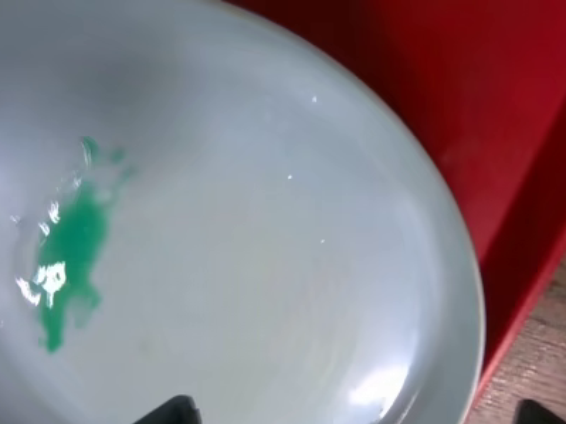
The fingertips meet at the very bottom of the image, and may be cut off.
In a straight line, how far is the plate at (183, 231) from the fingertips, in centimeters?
8.0 cm.

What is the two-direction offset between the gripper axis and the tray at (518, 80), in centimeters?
Right 4.5 cm and up 6.2 cm.

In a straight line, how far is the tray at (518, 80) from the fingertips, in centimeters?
9.8 cm.

